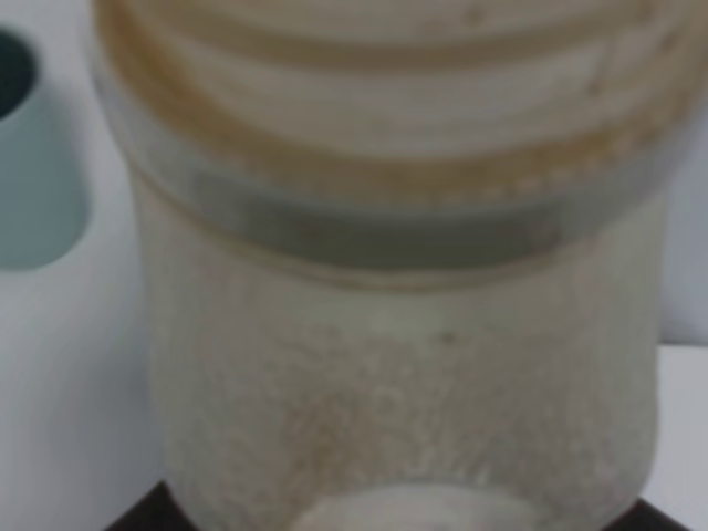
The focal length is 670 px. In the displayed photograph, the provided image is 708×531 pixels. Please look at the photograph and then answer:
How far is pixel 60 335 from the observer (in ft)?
0.907

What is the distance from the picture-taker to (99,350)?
27.4cm

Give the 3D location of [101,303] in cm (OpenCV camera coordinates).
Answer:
(-10.7, 1.6, 28.6)

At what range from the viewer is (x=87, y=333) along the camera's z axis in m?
0.278

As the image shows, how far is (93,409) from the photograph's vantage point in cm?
26.1

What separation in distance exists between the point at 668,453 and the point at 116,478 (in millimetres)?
212

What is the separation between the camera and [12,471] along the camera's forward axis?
0.245m

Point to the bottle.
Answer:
[398, 332]

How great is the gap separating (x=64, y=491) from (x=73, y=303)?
7.8 cm

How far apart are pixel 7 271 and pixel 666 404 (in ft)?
0.926

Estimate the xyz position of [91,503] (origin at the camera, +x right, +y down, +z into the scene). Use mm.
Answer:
(-94, 84, 241)

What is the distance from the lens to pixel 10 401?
0.259m

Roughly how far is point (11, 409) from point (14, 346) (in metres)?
0.027

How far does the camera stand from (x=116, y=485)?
0.246m

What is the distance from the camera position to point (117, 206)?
31.5 cm
